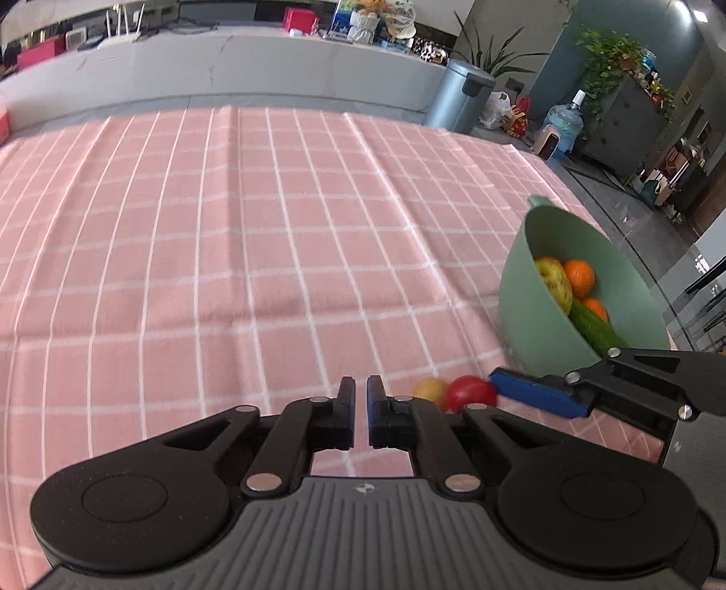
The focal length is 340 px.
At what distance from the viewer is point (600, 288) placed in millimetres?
308

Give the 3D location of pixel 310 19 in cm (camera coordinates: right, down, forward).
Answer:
(-25.8, -133.8, 115.6)

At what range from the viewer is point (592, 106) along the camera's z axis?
1.83 metres

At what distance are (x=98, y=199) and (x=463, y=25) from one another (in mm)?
2076

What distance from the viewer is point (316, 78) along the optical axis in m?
1.34

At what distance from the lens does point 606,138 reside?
6.684 feet

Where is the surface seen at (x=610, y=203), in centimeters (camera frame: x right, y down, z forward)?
(185.6, -76.0, 197.5)

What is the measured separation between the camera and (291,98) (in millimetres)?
1360

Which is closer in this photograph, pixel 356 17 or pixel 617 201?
pixel 356 17

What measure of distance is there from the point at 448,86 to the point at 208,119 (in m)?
1.36

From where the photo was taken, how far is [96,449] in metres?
0.14

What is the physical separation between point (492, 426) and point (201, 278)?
0.21 metres

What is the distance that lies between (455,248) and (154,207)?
0.29 meters

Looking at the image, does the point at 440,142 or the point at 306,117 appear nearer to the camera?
the point at 306,117

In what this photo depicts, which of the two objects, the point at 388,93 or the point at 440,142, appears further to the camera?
the point at 388,93

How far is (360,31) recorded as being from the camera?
1272 mm

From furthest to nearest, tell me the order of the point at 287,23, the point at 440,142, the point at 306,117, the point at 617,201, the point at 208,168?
the point at 617,201
the point at 287,23
the point at 440,142
the point at 306,117
the point at 208,168

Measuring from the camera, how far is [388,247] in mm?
296

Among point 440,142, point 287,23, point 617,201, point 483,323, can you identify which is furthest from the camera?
point 617,201

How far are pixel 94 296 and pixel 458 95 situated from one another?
158.3 centimetres

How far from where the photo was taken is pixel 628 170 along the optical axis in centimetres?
247.1

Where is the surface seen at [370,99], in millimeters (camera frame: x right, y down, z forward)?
(28, -1049, 1515)

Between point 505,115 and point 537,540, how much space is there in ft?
7.54
